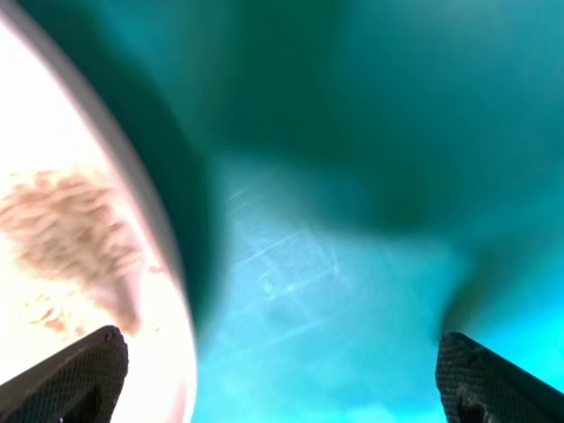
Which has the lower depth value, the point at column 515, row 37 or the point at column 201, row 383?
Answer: point at column 515, row 37
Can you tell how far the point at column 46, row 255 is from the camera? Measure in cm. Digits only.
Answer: 8.6
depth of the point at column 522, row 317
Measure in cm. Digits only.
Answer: 9.7
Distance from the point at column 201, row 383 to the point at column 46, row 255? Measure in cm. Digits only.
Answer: 6.1
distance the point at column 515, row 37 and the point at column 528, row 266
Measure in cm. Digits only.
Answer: 5.2
